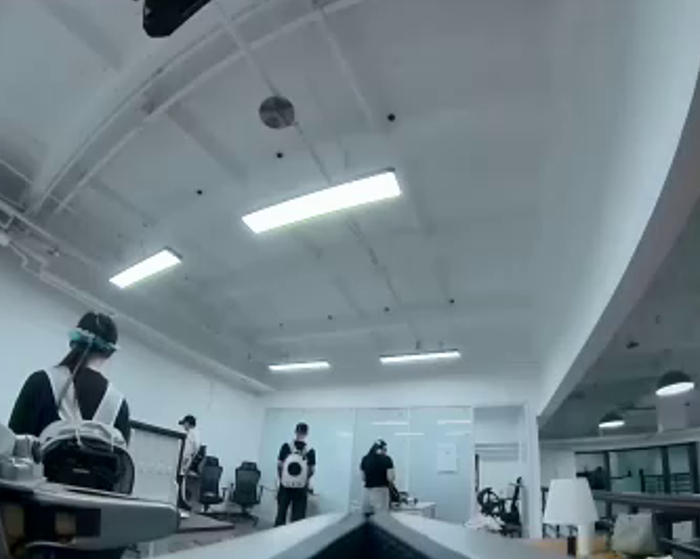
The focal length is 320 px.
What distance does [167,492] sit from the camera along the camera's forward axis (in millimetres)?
1298

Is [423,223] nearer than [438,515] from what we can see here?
Yes

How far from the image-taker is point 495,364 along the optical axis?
4.956 m

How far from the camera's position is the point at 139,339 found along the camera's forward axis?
4.768 m

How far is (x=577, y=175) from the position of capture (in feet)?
6.693

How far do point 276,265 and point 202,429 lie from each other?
11.039 ft

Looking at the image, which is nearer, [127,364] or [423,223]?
[423,223]

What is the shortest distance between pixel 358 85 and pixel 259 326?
4687 mm

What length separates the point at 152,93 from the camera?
2291 millimetres

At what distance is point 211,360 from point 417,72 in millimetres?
5236

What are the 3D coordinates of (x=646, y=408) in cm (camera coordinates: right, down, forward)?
(570.2, 214.8, 432.8)

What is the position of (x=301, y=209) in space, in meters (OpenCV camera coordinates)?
(-0.339, -0.502, 2.293)

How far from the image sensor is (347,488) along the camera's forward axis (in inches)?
182.38

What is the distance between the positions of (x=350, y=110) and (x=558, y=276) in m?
2.495

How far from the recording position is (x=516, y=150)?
8.592ft

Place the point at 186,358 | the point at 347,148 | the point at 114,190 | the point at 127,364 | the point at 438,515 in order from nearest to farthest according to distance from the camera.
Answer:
the point at 347,148, the point at 114,190, the point at 438,515, the point at 127,364, the point at 186,358

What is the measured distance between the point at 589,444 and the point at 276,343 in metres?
6.475

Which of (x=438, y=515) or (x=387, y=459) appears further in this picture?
(x=438, y=515)

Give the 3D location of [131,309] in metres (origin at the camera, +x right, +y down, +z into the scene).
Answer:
(-3.401, 0.332, 4.483)

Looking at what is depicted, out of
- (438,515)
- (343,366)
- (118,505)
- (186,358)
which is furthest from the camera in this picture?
(343,366)

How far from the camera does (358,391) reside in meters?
5.713

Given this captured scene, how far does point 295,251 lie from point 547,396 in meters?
3.923

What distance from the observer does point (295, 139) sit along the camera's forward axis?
2.838 m
